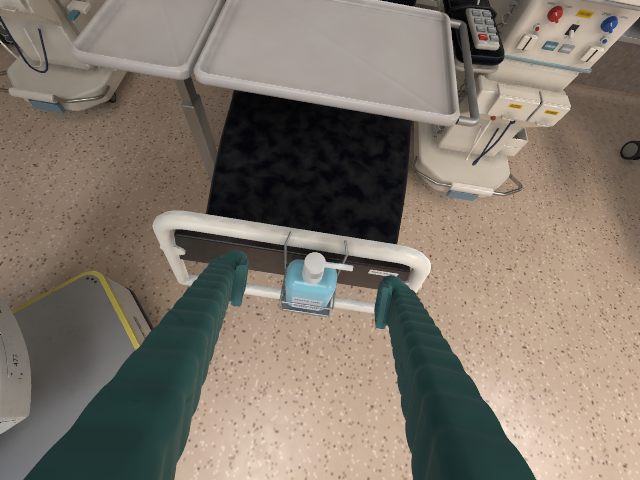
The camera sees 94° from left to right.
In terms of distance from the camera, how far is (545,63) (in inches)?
40.77

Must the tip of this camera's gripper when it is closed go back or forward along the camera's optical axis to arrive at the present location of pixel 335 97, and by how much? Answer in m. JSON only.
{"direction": "forward", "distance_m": 0.248}

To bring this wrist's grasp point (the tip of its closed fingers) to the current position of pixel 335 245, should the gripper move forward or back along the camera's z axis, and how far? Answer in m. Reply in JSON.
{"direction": "forward", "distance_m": 0.142}

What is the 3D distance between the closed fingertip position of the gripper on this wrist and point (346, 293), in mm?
1026

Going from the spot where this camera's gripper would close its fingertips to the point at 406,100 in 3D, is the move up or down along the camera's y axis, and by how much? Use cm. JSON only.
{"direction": "up", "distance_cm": 31.8}

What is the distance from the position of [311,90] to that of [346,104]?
0.07m

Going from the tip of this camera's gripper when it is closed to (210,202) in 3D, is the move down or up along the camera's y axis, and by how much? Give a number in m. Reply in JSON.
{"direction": "up", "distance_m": 0.144}

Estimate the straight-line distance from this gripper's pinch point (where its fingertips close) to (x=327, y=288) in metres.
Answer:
0.14

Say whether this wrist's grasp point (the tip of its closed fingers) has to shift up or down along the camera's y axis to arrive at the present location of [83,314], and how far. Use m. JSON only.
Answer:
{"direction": "down", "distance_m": 0.177}

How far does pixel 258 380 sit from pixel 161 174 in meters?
1.06

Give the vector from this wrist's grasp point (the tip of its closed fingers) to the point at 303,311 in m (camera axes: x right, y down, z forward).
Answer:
(-0.022, 0.081, 0.239)

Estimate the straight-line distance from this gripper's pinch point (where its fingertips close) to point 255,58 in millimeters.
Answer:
513

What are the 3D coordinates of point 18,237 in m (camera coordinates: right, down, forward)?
(-1.272, -0.011, 1.266)

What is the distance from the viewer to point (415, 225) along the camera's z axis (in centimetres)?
148.0

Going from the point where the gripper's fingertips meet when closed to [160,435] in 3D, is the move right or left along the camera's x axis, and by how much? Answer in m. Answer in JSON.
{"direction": "left", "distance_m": 0.029}

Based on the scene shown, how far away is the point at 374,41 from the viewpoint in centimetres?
65.2

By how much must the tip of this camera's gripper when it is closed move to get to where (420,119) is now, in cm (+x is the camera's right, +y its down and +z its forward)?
(19.6, -27.3, 26.3)

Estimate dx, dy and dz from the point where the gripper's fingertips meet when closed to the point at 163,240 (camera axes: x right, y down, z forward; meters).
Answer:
(-0.251, -0.046, 0.197)

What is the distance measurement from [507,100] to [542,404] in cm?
118.0

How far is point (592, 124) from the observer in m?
1.93
